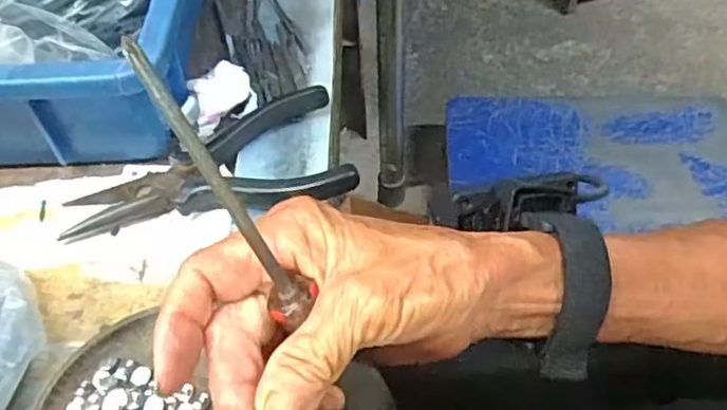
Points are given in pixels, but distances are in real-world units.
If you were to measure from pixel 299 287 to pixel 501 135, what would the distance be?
3.106 feet

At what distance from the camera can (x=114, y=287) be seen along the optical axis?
329mm

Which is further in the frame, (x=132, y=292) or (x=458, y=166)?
(x=458, y=166)

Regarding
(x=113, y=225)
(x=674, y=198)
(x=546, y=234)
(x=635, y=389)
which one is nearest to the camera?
(x=546, y=234)

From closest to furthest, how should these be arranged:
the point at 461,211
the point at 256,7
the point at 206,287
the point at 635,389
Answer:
the point at 206,287
the point at 461,211
the point at 635,389
the point at 256,7

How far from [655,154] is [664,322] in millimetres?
897

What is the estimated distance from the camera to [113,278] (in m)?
0.333

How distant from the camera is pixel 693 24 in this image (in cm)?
149.9

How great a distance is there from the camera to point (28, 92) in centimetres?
32.3

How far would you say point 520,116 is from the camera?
115.6 centimetres

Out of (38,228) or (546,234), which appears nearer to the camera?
(546,234)

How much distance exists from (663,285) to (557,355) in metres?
0.056

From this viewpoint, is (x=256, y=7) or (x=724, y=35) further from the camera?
(x=724, y=35)

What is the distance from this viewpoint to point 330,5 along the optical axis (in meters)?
0.468

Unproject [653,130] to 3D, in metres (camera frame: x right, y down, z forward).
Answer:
(0.490, -0.126, 1.131)

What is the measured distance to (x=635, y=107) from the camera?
1.161 m

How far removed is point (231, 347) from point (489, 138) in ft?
3.118

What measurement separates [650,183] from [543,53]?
51.9cm

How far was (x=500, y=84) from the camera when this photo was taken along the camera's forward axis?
140.5 centimetres

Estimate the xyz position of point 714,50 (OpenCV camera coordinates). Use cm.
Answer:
(74.3, -32.7, 141.6)

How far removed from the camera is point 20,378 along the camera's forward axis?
0.286 metres

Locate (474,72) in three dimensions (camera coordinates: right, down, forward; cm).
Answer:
(23.7, -28.2, 142.1)

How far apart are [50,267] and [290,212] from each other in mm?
169
